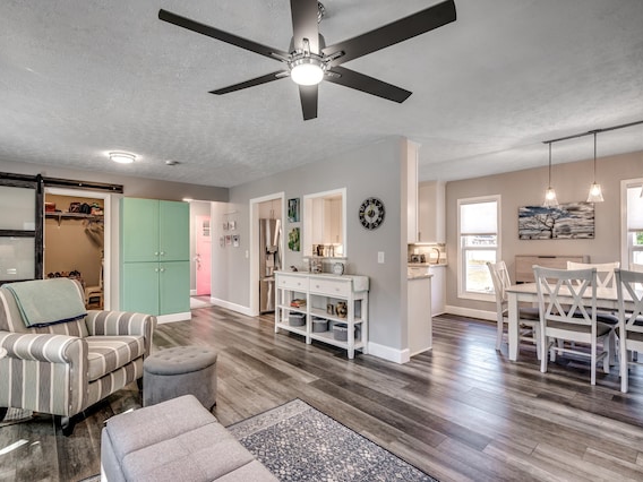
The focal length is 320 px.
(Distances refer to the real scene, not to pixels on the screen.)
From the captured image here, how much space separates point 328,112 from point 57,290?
2.97m

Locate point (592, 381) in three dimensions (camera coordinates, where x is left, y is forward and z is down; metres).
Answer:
(-2.53, 3.14, 1.32)

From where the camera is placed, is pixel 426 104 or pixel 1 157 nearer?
pixel 426 104

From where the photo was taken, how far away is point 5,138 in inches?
137

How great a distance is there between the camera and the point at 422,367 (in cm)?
354

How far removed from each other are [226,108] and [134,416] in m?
2.43

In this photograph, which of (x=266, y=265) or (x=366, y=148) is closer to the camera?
(x=366, y=148)

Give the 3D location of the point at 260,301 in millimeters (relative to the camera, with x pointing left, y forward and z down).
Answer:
(1166, 6069, 1155)

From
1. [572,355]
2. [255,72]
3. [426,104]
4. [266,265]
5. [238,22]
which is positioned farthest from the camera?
[266,265]

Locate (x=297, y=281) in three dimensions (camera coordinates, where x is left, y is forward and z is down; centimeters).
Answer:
(36, 459, 58)

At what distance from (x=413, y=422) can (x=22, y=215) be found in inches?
224

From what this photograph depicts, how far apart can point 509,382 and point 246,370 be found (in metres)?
2.61

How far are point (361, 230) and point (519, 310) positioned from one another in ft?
6.79

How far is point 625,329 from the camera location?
3.05 m

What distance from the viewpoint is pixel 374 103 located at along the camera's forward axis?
2.82 m

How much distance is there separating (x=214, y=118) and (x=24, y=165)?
3612 mm

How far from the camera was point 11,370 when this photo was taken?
2208mm

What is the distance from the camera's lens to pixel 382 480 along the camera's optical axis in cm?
181

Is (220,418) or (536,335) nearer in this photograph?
(220,418)

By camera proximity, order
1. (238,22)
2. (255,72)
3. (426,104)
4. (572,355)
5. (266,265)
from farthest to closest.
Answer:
1. (266,265)
2. (572,355)
3. (426,104)
4. (255,72)
5. (238,22)

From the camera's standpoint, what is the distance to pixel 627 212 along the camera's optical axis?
4599 mm

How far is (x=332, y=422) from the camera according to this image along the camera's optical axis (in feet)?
7.84

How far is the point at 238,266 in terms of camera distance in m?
6.35
